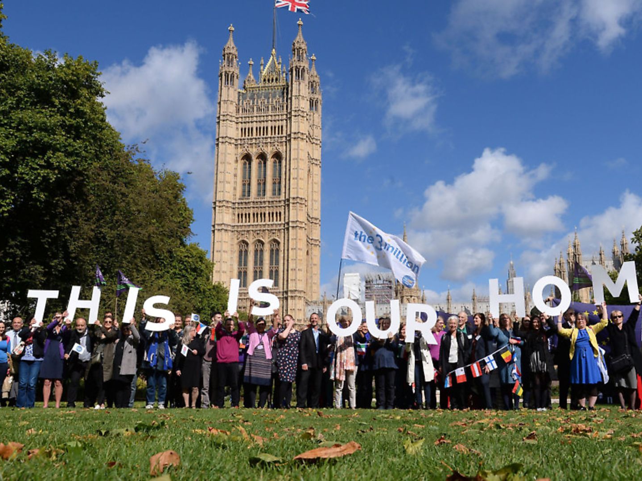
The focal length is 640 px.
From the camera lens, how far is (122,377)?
39.4ft

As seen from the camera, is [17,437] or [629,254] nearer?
[17,437]

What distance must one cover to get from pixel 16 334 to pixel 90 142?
1187 cm

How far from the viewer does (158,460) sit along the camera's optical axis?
8.73 ft

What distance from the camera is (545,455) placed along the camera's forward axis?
3347 millimetres

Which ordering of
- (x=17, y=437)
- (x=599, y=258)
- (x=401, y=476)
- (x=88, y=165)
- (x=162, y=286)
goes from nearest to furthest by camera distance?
(x=401, y=476), (x=17, y=437), (x=88, y=165), (x=162, y=286), (x=599, y=258)

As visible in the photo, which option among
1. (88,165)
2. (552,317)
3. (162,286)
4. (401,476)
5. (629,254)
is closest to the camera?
(401,476)

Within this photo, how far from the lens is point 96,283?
64.7 feet

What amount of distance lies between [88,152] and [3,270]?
4.84 meters

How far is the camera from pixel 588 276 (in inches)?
667

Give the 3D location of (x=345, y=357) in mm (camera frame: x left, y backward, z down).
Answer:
(-497, -12662, 2332)

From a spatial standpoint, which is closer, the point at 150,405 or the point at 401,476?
the point at 401,476

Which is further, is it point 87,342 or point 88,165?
point 88,165

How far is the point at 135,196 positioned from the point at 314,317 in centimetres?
1347

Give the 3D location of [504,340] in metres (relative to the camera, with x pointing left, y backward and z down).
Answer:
(-3.30, -11.33, 1.79)

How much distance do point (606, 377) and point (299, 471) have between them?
29.8ft

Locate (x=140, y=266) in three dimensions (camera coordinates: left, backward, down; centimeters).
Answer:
(705, -2516, 102)

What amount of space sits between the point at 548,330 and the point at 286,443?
874cm

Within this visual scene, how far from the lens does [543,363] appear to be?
10.9 m

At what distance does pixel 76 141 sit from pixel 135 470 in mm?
20935

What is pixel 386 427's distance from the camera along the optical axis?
19.3 feet

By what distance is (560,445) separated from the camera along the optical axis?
3.93 metres

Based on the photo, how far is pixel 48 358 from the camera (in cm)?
1189
